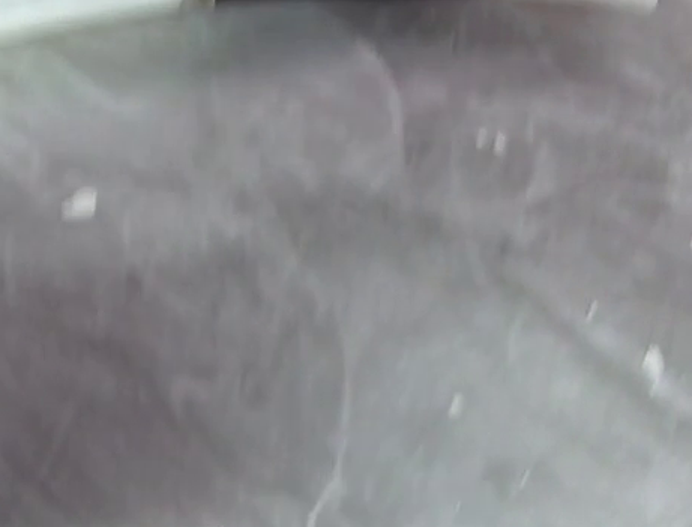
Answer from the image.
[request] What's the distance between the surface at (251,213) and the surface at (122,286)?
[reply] It comes to 5.4 cm.
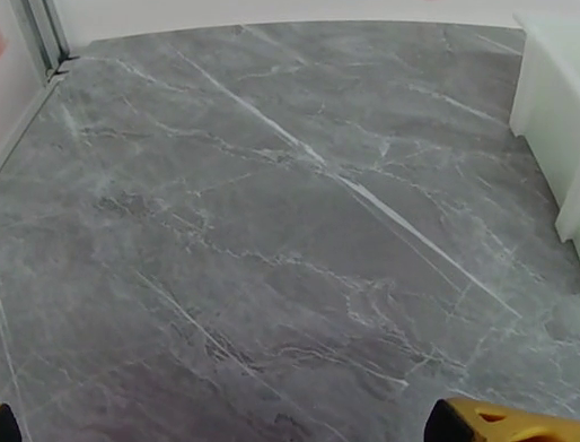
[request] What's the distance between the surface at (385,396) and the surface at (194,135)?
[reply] It comes to 21.3 cm.
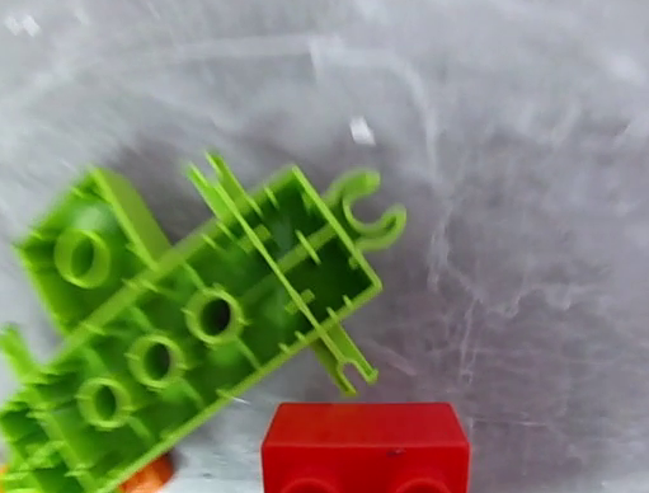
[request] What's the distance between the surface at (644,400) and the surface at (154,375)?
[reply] It comes to 12.3 cm.
